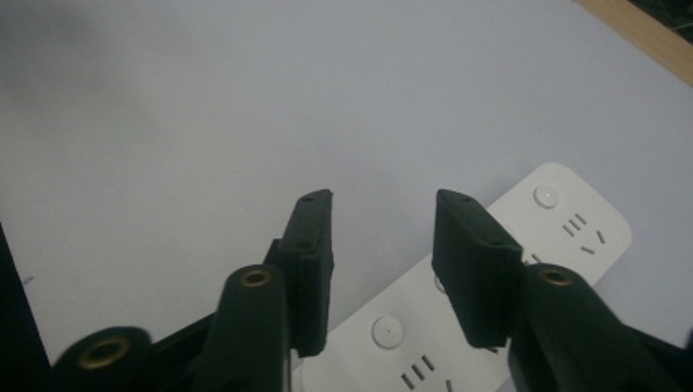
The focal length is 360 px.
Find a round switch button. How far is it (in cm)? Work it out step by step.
Position in the image: (388, 330)
Endpoints: (388, 316), (388, 348)
Size in pixels = 348 - 316 = 32 px
Actual size ≈ 1.5 cm
Depth = focal length * actual size / size in pixels = 360 * 1.5 / 32 = 16.9 cm
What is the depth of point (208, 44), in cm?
28.9
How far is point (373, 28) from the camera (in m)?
0.319
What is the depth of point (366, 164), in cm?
25.2
